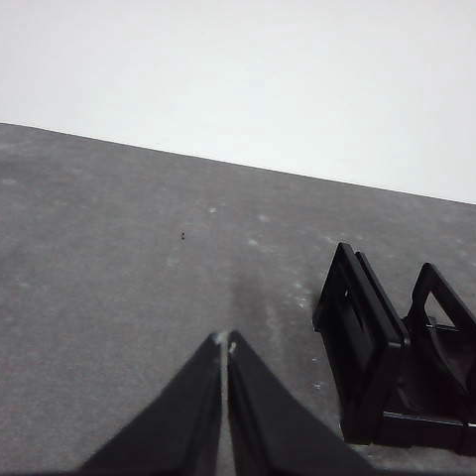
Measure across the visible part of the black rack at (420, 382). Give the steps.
Actual size ≈ 12.3 cm
Opposite edges: (417, 444), (436, 268)
Apparent size = √((436 - 417)² + (444 - 268)²) = 177 px
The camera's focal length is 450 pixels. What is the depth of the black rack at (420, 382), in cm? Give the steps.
Distance = focal length × actual size / apparent size = 450 × 12.3 / 177 = 31.3 cm
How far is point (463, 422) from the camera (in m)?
0.276
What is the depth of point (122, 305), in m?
0.353
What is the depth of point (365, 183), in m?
0.732
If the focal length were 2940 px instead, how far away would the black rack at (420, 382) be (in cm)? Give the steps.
Distance = focal length × actual size / apparent size = 2940 × 12.3 / 177 = 204.3 cm
